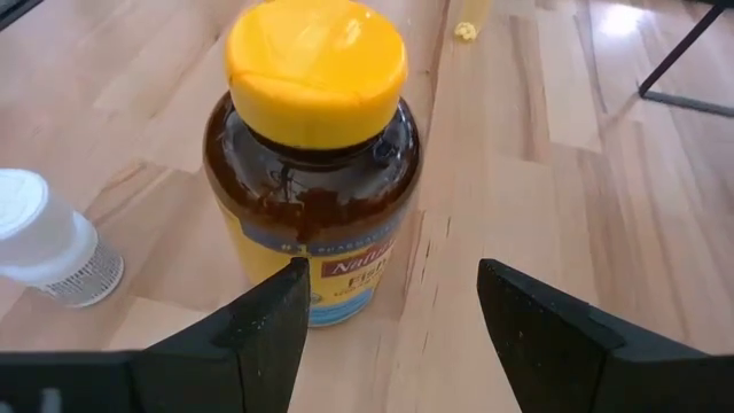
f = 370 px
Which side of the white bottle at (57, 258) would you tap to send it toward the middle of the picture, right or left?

left

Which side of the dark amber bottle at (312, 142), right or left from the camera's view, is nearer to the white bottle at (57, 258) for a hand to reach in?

left

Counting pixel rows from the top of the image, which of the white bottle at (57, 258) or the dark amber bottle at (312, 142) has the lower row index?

the dark amber bottle

